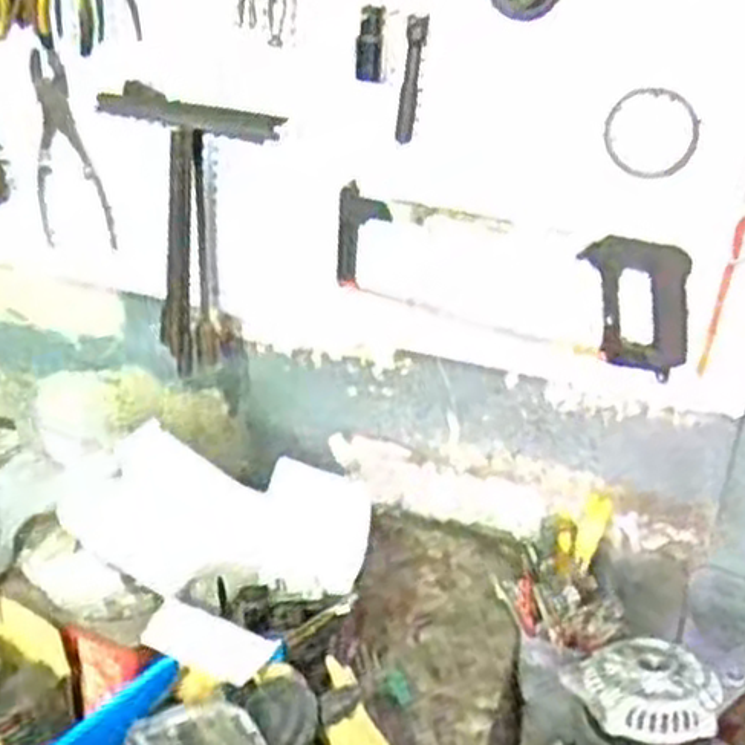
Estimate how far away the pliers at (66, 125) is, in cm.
130.8
